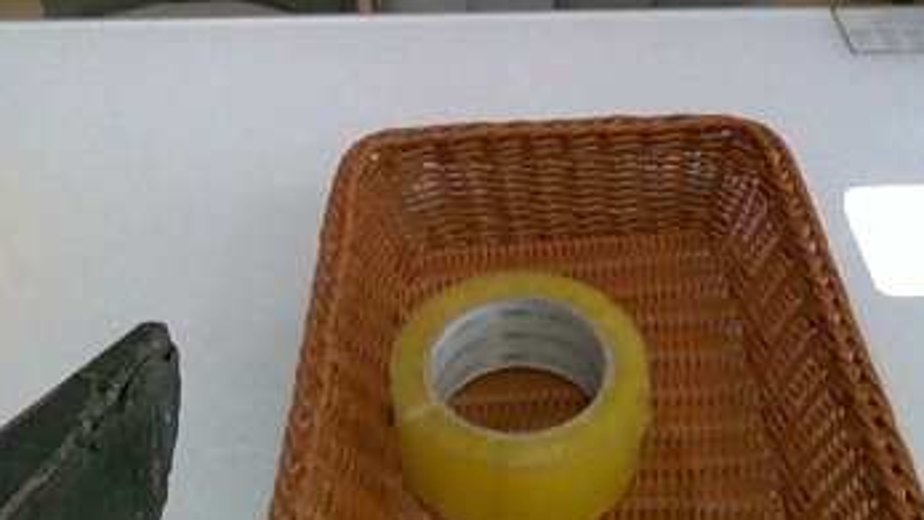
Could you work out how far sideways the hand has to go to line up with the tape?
1.0 centimeters to the left
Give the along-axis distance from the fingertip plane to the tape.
21.3 centimeters
